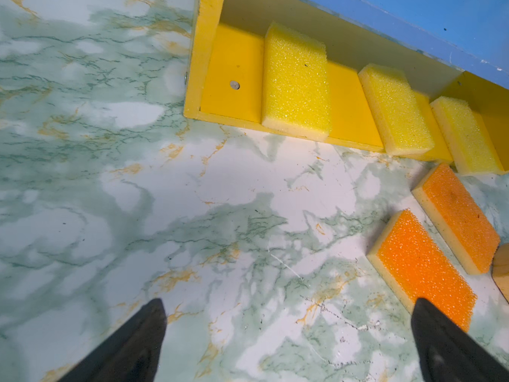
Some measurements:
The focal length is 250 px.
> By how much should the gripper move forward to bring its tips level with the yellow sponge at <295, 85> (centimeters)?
20.2 cm in the pointing direction.
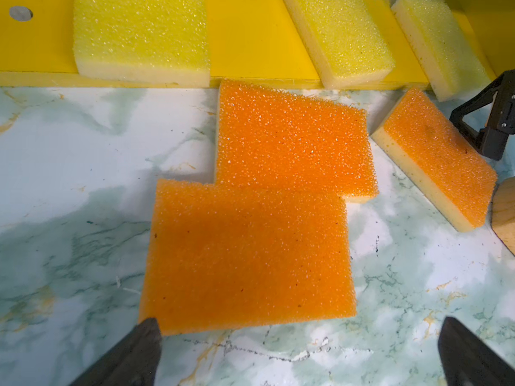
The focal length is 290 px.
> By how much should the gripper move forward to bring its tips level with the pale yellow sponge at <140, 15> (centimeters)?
12.4 cm in the pointing direction.
